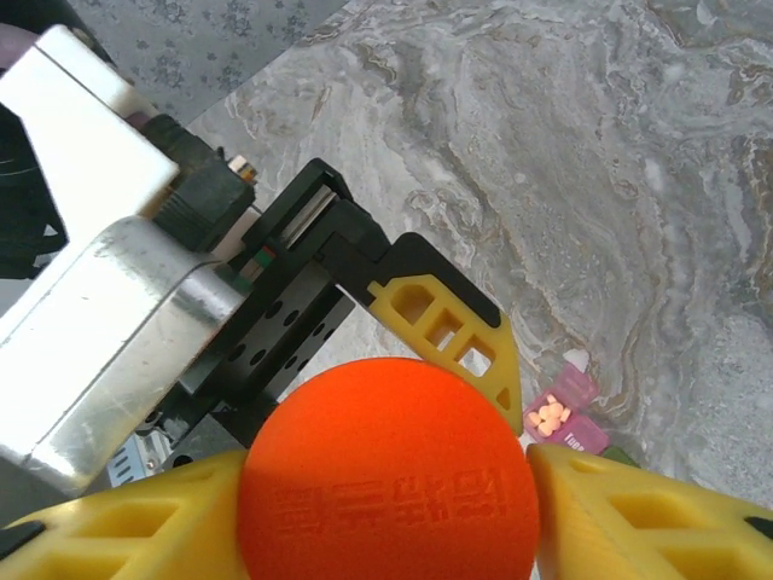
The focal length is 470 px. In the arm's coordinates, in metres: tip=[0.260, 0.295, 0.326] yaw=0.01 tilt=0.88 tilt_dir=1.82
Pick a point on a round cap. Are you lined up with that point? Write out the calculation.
Round cap: pixel (387, 477)
Going straight down, the gripper lands at: (393, 469)
Error right in the picture ≈ 0.004 m
Error up in the picture ≈ -0.003 m
Picture right, in the arm's axes = (cos(yaw), sin(yaw)) = (cos(0.01), sin(0.01)) = (1.000, 0.010)
Picture up, in the arm's axes = (-sin(yaw), cos(yaw)) = (-0.010, 1.000)
Move = error right * picture right + error up * picture up = 0.004 * (1.000, 0.010) + (-0.003) * (-0.010, 1.000) = (0.004, -0.003) m
Target = tip + move = (0.260, 0.295) + (0.004, -0.003) = (0.264, 0.292) m
Length of the move = sqrt(0.004^2 + (-0.003)^2) = 0.005 m
Lined up (within 0.02 m)? 0.005 < 0.02, so yes
